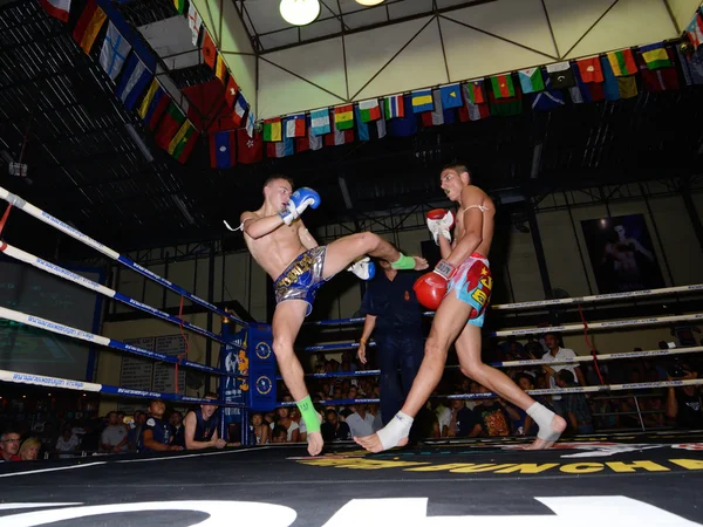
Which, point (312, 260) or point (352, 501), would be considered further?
point (312, 260)

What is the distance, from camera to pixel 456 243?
2.31 meters

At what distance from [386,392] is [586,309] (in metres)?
9.22

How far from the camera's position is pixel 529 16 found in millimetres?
5656

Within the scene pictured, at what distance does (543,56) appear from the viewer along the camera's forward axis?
18.0 ft

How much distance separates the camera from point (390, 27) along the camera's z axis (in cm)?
617

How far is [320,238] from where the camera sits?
12.6 metres

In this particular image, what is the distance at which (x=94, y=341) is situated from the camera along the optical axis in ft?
6.82

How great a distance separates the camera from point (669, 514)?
0.59 m

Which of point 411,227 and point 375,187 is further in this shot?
point 411,227

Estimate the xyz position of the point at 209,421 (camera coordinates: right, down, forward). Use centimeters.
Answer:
(-136, 150, 405)

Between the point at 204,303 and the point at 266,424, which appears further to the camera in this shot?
the point at 266,424

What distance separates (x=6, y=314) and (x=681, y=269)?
12918 millimetres

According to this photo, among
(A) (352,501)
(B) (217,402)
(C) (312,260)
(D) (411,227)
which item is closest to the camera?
(A) (352,501)

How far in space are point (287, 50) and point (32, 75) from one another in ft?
13.3

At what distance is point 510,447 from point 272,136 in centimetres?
507

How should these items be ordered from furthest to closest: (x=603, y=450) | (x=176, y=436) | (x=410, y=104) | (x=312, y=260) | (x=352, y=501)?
(x=410, y=104), (x=176, y=436), (x=312, y=260), (x=603, y=450), (x=352, y=501)

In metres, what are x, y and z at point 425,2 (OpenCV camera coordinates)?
(1.06, -3.71, 6.04)

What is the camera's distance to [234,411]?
13.0 ft

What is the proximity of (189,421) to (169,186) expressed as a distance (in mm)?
6443

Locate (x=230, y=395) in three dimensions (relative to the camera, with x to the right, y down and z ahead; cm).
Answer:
(-109, 119, 383)

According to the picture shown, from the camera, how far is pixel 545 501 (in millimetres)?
719

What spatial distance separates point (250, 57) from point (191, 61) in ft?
2.74
